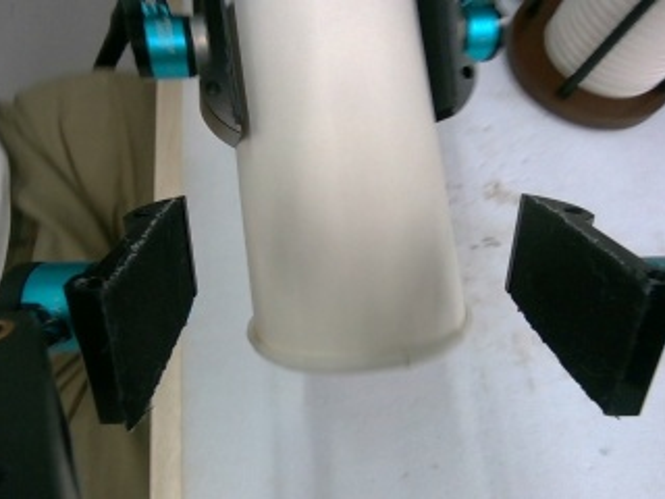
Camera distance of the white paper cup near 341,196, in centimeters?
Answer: approx. 11.1 centimeters
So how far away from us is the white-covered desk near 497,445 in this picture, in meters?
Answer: approx. 0.208 meters
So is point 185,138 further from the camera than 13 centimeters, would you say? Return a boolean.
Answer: true
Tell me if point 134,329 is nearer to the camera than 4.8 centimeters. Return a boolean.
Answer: false
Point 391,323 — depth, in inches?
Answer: approx. 4.4 inches
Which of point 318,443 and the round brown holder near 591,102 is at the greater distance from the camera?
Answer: the round brown holder near 591,102
